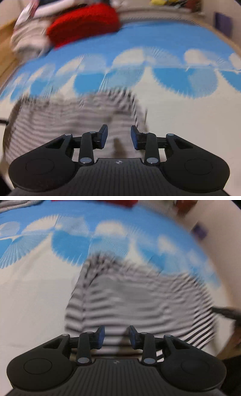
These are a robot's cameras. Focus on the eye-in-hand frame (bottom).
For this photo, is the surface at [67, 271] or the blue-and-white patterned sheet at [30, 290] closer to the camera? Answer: The blue-and-white patterned sheet at [30, 290].
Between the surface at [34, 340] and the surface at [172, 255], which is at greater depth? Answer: The surface at [172, 255].
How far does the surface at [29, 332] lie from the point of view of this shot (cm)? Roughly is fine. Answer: 15 cm.
